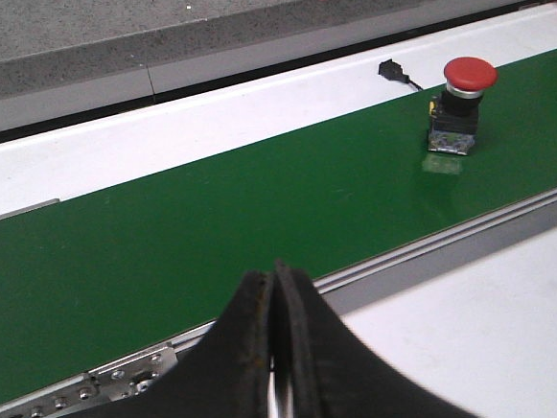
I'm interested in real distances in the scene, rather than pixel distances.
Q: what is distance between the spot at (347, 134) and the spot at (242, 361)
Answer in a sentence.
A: They're about 361 mm apart.
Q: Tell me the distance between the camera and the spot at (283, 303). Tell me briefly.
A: Around 105 mm.
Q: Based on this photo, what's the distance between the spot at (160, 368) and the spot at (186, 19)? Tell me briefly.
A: Straight line: 364 mm.
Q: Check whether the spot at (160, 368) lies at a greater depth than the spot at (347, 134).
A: No
